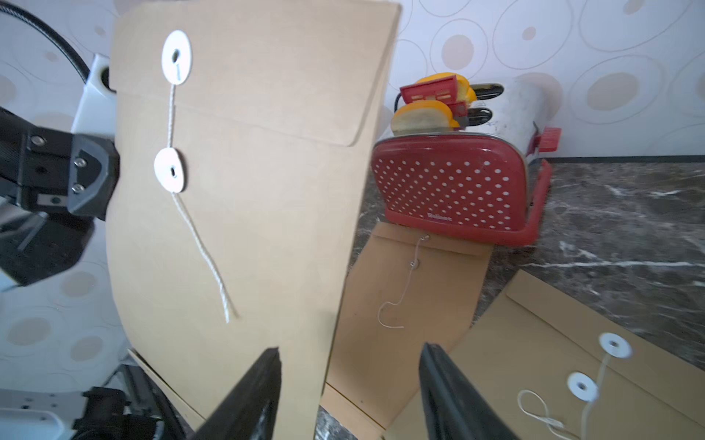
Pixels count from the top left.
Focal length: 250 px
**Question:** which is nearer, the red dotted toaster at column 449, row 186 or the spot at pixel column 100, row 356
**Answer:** the red dotted toaster at column 449, row 186

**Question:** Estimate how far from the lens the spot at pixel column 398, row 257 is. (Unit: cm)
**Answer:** 48.6 centimetres

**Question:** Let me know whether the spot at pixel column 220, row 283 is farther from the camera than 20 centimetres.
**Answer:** no

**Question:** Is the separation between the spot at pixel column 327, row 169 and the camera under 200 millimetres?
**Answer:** yes

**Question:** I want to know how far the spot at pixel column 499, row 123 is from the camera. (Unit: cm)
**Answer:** 31.8 centimetres

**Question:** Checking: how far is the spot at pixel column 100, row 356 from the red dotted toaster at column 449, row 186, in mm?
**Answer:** 922 millimetres

